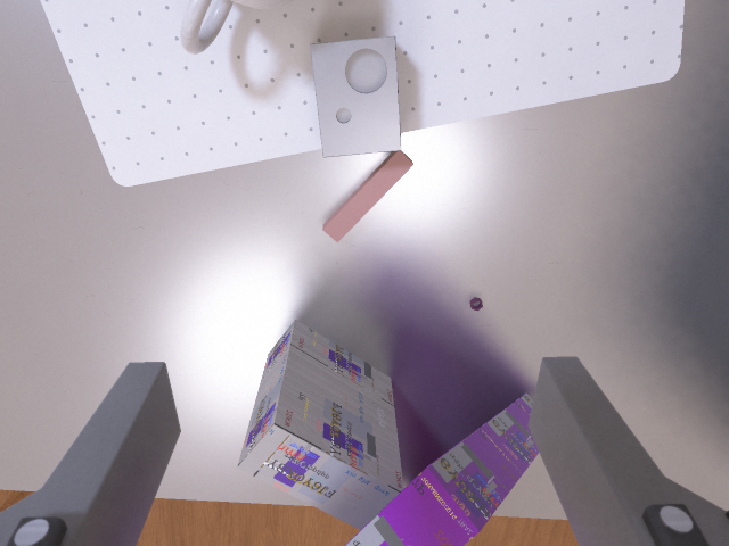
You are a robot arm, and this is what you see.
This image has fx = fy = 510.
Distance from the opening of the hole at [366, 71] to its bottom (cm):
0.7
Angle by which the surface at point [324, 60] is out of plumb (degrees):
90
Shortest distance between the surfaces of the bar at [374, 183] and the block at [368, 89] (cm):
0.4
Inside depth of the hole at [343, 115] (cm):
0.5
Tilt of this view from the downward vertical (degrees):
25
